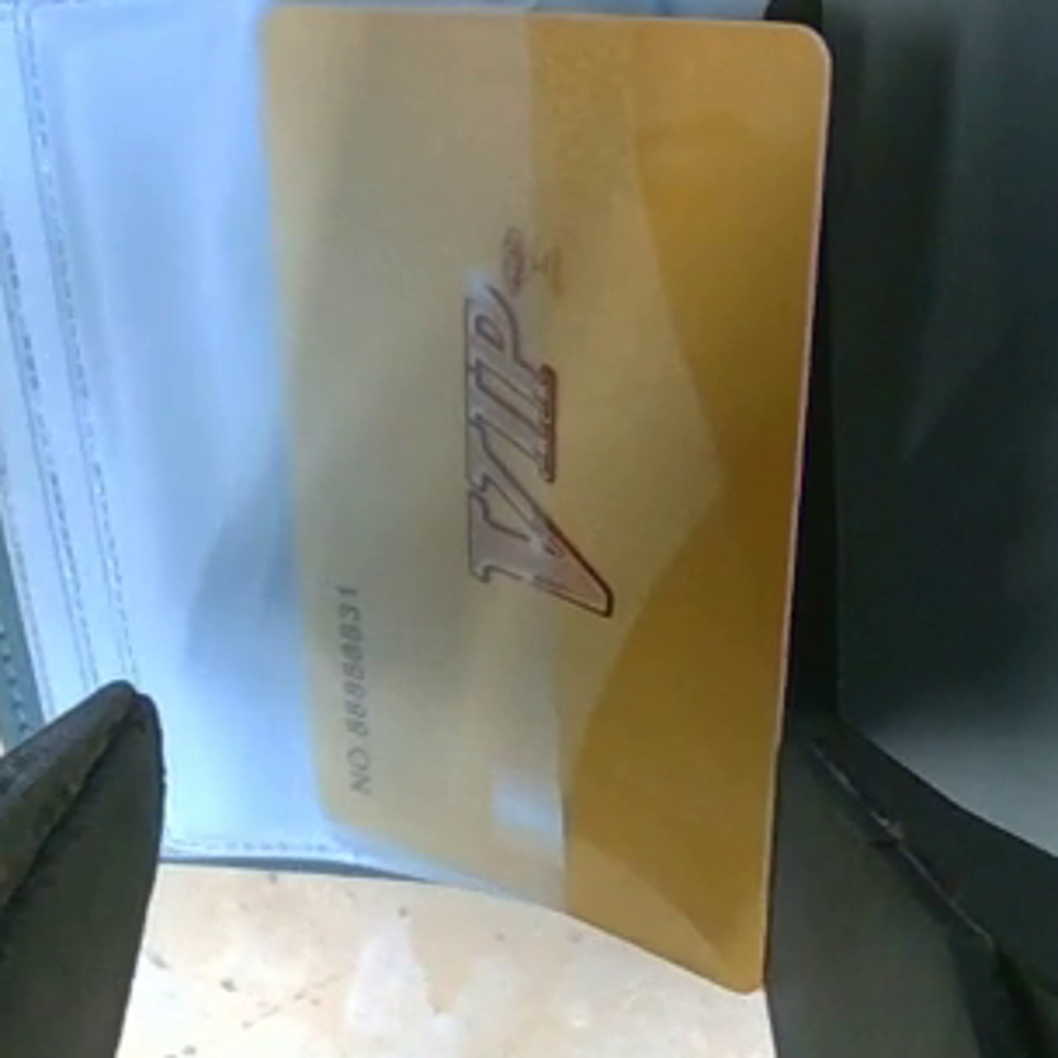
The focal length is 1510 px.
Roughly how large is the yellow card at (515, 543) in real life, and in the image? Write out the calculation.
Actual size ≈ 8.4 cm
Edge pixels: (494, 885), (549, 16)
Apparent size = √((549 - 494)² + (885 - 16)²) = 871 px
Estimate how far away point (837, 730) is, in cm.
12.8
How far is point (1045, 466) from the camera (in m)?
0.134
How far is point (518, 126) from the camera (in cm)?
12.5
